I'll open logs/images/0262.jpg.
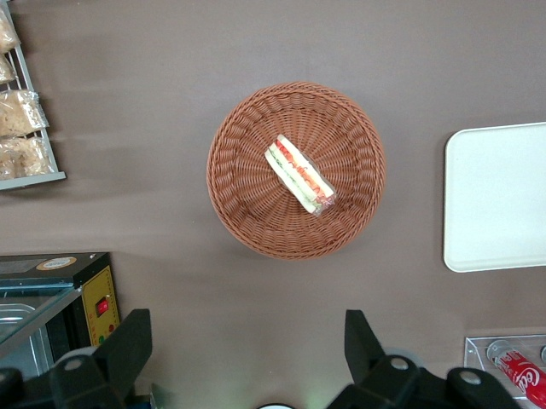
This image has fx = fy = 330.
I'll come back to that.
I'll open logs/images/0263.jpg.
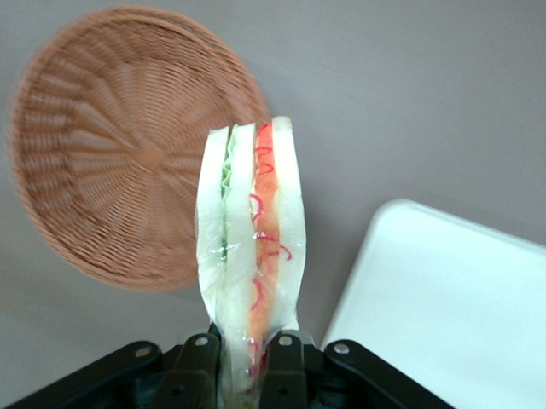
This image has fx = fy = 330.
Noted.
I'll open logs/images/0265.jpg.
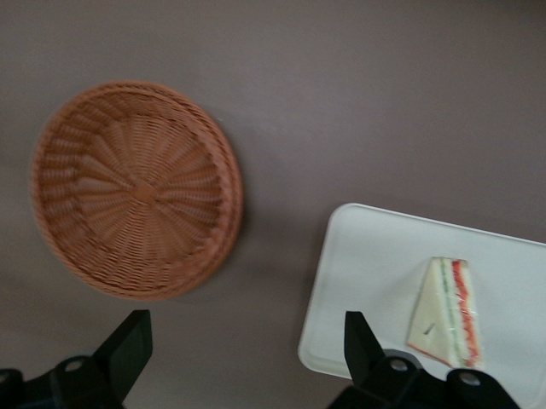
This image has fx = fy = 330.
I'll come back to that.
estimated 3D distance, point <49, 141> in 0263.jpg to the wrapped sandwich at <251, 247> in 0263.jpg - 36 cm
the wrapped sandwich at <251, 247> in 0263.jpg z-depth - 14 cm
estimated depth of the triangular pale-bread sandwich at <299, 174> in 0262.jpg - 51 cm
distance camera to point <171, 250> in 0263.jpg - 40 cm
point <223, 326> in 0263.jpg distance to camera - 13 cm
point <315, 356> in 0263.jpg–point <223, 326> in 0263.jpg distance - 4 cm
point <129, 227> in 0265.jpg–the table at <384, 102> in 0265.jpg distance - 41 cm
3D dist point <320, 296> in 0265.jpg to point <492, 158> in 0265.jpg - 31 cm
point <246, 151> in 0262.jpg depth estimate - 58 cm
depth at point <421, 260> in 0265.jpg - 48 cm
